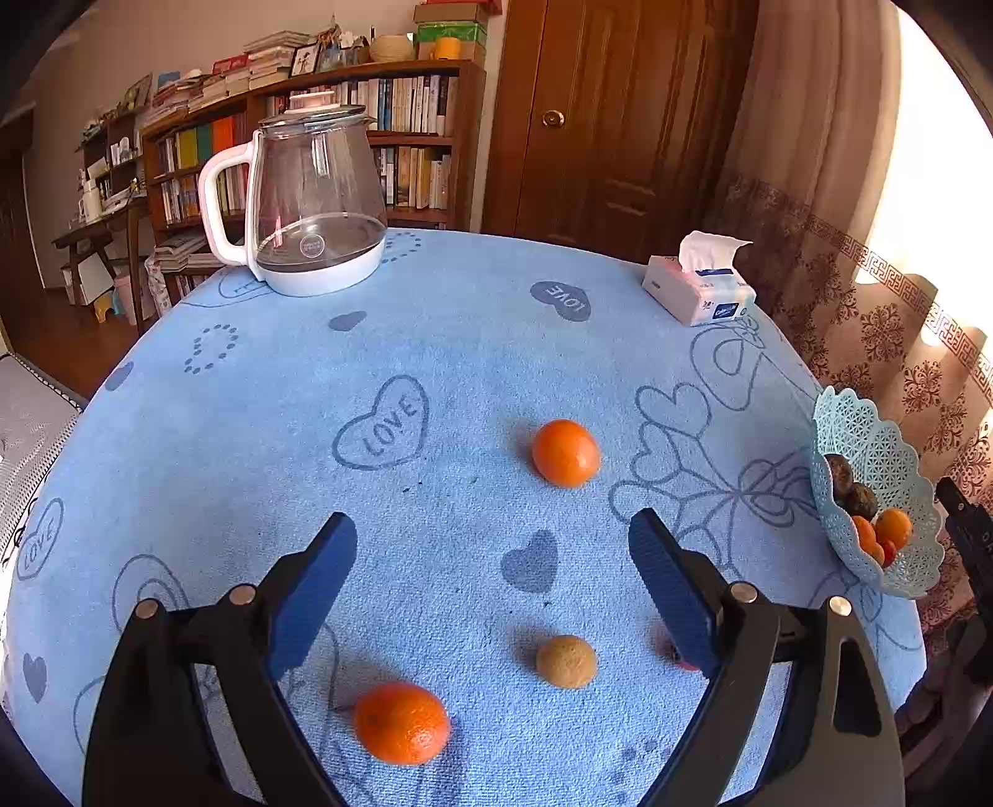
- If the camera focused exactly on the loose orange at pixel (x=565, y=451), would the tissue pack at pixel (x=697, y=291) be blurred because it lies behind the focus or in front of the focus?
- Behind the focus.
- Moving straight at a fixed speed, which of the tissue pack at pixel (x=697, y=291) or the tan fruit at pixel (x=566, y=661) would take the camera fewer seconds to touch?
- The tan fruit.
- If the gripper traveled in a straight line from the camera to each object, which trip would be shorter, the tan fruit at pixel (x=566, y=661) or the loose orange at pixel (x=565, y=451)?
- The tan fruit.
